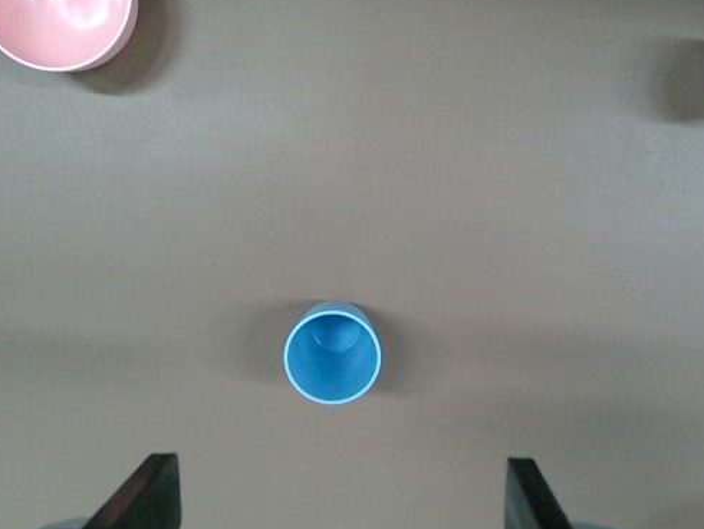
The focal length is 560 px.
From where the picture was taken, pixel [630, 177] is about 52.0 centimeters away.
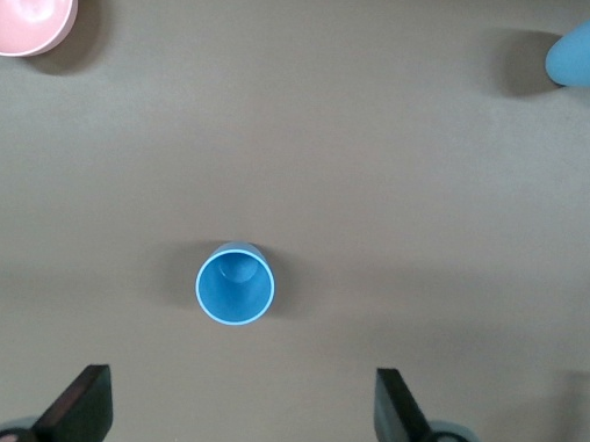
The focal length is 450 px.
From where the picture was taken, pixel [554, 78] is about 52.9 centimeters away.
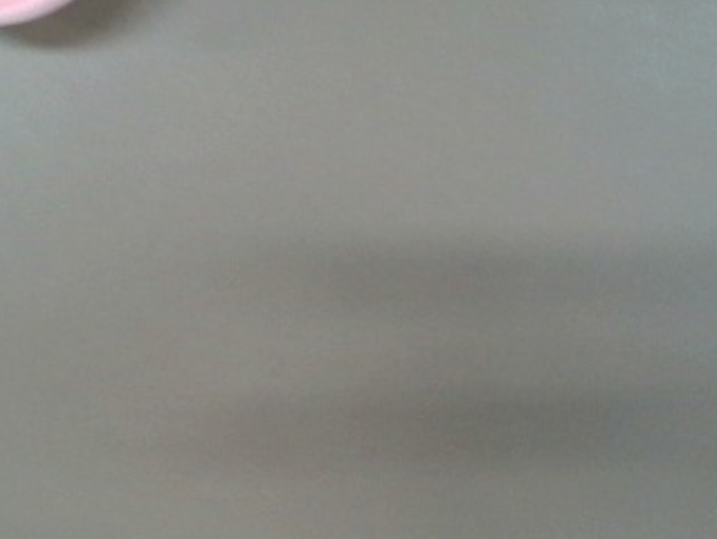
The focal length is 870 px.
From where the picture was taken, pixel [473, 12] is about 43.4 centimeters away.
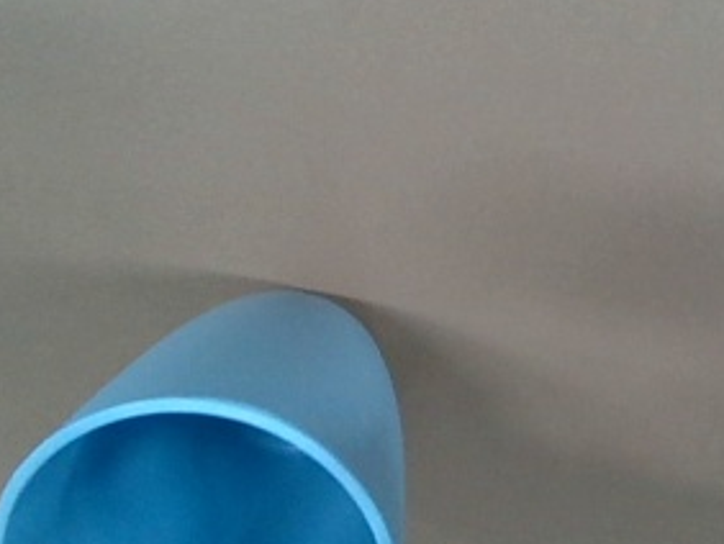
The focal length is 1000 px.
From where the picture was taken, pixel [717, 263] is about 26.2 centimeters away.
